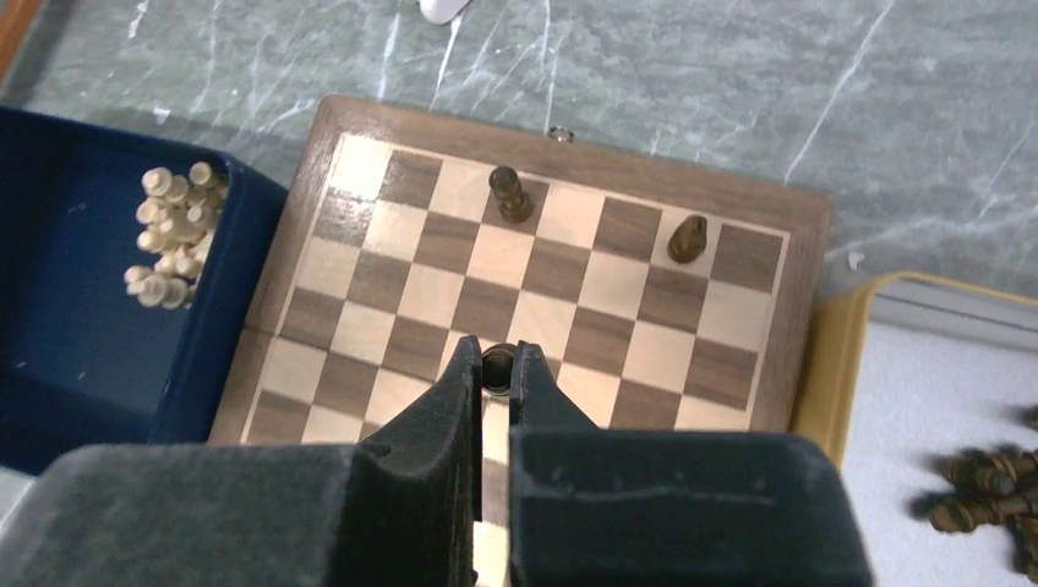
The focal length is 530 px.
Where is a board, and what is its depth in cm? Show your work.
Pixel: (402, 269)
Endpoints: (266, 267), (796, 368)
Size in pixels = sqrt((796 - 266)**2 + (368 - 267)**2) = 540 px
Actual size ~ 28.6 cm
Depth = focal length * actual size / size in pixels = 530 * 28.6 / 540 = 28.1 cm
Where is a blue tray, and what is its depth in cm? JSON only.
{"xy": [113, 366], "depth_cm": 32.8}
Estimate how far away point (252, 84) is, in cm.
34.7
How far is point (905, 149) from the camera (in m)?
0.291
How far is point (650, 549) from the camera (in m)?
0.031
